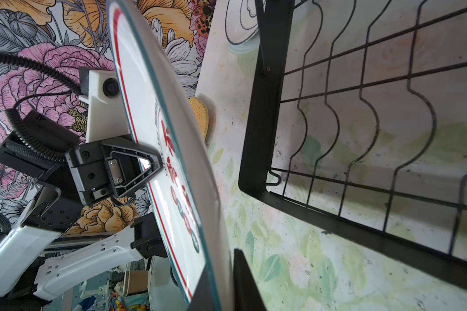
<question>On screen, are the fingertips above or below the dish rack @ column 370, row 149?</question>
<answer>below</answer>
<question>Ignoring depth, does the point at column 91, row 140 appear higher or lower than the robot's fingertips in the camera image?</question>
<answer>higher</answer>
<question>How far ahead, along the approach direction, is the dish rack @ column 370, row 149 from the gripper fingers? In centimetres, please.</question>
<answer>10.3 cm</answer>
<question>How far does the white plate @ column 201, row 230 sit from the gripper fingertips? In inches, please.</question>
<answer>1.8 in</answer>
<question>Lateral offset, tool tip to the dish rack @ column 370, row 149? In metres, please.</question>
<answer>right by 0.146 m</answer>
